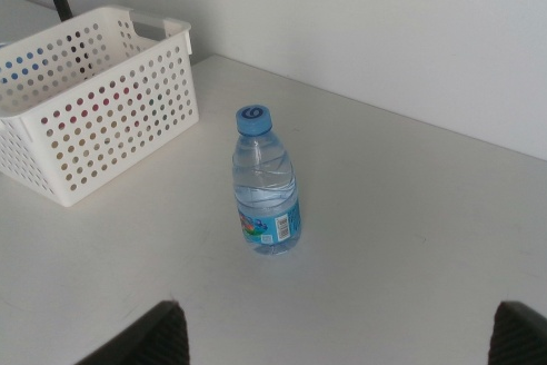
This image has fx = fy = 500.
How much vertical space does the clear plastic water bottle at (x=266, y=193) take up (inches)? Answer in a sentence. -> It's 6.3 inches tall.
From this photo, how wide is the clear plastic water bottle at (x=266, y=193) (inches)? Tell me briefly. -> Around 2.2 inches, I'd say.
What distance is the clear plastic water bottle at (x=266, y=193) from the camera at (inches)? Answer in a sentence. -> I'd say 18.9 inches.
